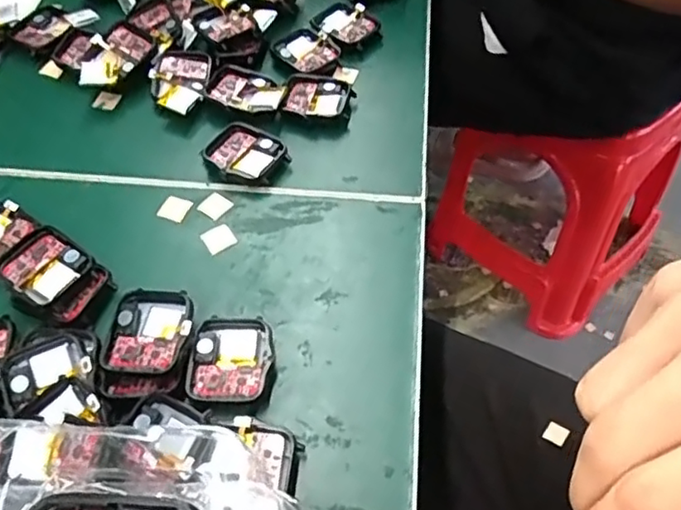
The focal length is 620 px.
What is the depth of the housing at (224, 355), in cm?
29.2
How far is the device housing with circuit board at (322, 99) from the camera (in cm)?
39.6
